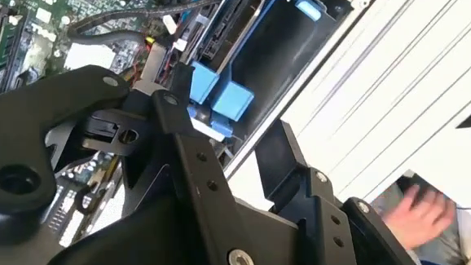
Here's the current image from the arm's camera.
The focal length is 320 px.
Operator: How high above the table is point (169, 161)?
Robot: Relative to the table, the height of point (169, 161) is 29.0 cm.
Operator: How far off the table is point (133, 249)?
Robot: Relative to the table, the height of point (133, 249) is 31.8 cm.
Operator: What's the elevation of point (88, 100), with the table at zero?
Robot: Measured up from the table, point (88, 100) is at 28.0 cm.
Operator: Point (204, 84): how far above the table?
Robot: Relative to the table, the height of point (204, 84) is 15.1 cm.
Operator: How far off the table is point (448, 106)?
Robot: Measured up from the table, point (448, 106) is at 0.0 cm.
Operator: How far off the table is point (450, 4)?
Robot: Measured up from the table, point (450, 4) is at 0.0 cm.
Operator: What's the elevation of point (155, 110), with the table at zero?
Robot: Relative to the table, the height of point (155, 110) is 26.9 cm.
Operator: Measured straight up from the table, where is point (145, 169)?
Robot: Relative to the table, the height of point (145, 169) is 28.2 cm.
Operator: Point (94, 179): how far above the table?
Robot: Relative to the table, the height of point (94, 179) is 3.7 cm.
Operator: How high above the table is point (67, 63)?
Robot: Point (67, 63) is 2.2 cm above the table.
